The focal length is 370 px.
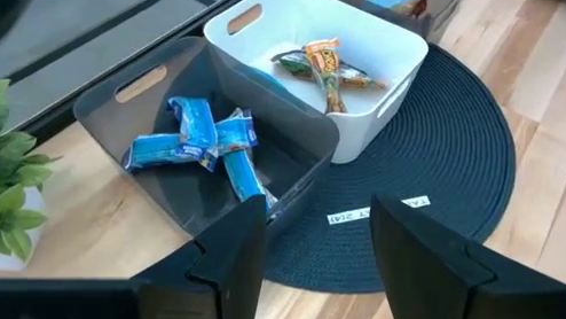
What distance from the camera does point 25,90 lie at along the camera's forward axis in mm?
1656

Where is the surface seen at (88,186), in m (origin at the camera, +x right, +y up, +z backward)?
(-0.186, -0.026, -0.356)

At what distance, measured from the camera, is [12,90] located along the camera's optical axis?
1657 mm

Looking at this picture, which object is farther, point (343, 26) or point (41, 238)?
point (343, 26)

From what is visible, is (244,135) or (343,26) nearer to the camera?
(244,135)

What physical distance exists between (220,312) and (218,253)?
12 millimetres

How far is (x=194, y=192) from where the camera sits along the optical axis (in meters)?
0.350

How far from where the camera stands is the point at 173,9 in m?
2.019

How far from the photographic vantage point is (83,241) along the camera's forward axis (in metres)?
0.323

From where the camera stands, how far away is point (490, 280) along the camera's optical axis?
59mm

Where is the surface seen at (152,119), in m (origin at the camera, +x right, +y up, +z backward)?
(-0.132, 0.040, -0.377)

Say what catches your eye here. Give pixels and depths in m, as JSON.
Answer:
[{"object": "white bin", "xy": [399, 46], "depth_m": 0.376}]

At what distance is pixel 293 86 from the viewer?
0.424m

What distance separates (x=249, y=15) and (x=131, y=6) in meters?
1.943

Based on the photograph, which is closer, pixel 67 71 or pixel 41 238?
pixel 41 238

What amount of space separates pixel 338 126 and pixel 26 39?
2.138 meters

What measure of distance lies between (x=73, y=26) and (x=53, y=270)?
2012 mm

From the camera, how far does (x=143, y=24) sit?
76.30 inches
